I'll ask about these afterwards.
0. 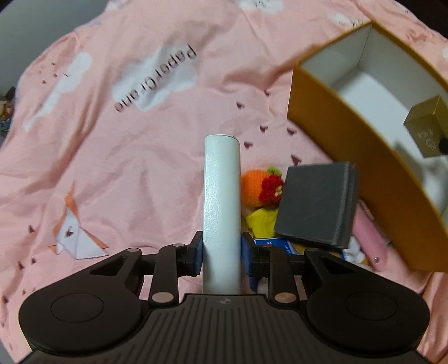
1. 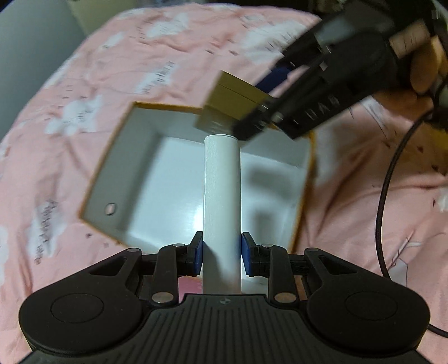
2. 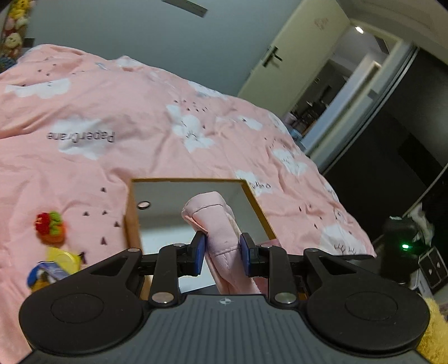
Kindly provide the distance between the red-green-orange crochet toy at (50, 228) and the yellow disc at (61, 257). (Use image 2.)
1.8 inches.

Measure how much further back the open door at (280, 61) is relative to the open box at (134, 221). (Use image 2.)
66.1 inches.

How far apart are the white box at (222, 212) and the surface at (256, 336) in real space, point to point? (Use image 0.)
3.8 inches.

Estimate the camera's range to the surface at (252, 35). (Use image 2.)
66.9 inches.

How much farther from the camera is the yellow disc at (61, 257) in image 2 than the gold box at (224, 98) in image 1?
2.1 inches.

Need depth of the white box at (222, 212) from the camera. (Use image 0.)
5.4 inches.

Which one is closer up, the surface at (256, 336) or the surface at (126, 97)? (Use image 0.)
The surface at (256, 336).

